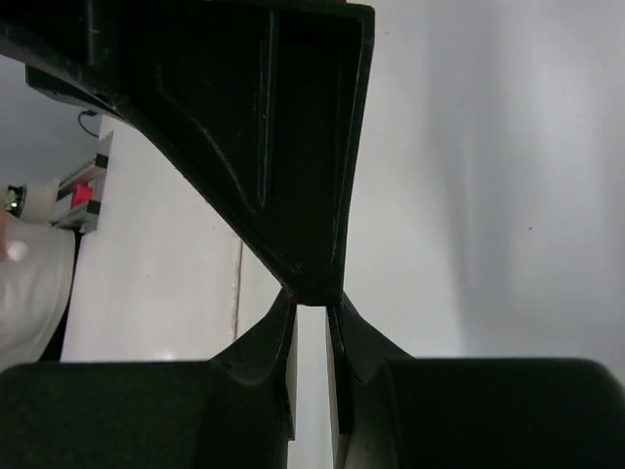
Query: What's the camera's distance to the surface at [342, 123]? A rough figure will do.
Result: 10 cm.
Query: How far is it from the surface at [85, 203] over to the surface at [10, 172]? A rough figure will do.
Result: 87 cm.
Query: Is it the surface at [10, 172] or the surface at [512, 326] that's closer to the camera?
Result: The surface at [512, 326].
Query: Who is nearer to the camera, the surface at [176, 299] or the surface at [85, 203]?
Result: The surface at [176, 299].
